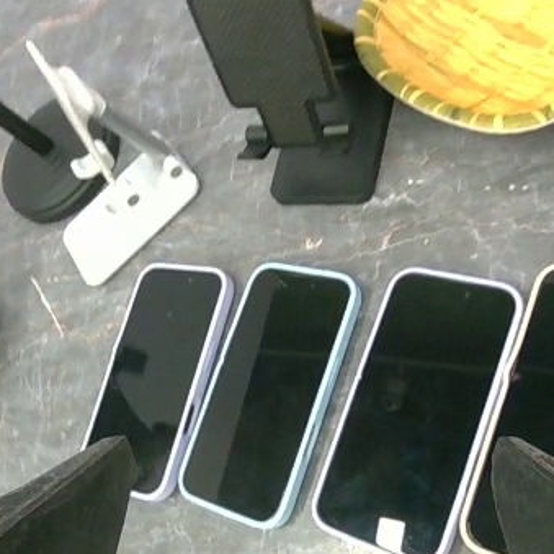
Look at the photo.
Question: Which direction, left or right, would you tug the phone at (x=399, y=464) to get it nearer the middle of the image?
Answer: Left.

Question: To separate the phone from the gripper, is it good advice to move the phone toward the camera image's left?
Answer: No.

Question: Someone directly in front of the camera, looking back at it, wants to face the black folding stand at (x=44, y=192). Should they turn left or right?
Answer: Right.

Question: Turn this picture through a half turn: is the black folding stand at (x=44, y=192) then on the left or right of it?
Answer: Right.

